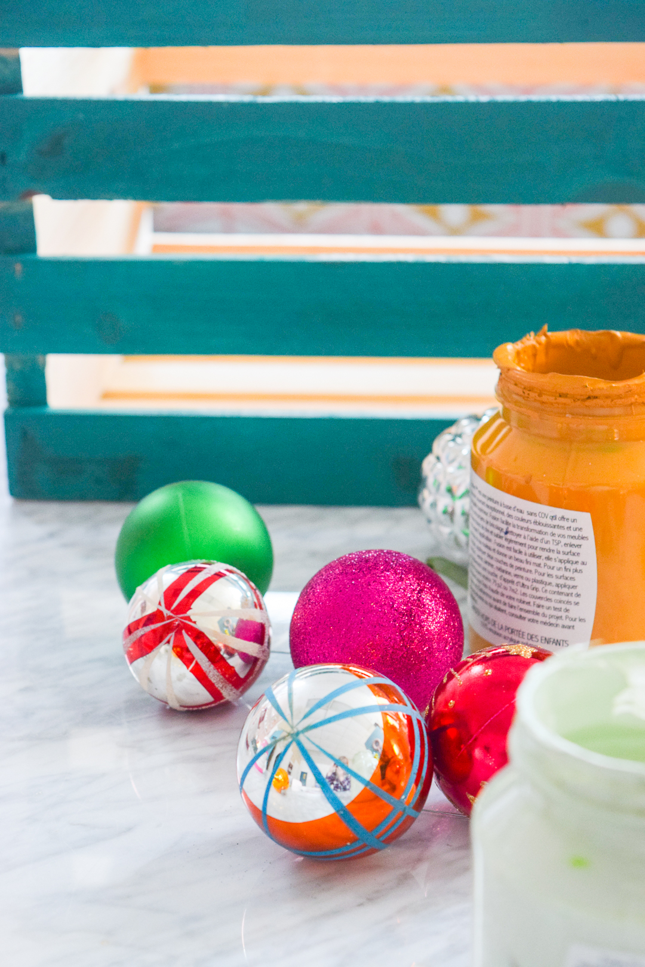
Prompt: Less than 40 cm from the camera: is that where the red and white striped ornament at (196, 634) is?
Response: no

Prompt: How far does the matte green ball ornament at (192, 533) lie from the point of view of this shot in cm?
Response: 58.1 cm or so.

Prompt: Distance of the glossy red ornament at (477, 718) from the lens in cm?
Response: Depth: 47.6 cm.

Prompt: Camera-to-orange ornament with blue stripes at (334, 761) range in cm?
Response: Roughly 45.3 cm from the viewpoint.

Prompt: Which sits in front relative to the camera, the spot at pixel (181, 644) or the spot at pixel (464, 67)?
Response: Pretty sure it's the spot at pixel (181, 644).

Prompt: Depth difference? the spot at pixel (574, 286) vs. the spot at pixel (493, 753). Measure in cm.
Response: About 20.4 cm further away.

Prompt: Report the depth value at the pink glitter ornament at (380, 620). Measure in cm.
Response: Close to 52.0 cm.

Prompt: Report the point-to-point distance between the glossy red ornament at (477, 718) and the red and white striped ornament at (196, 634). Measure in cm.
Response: I get 10.7 cm.

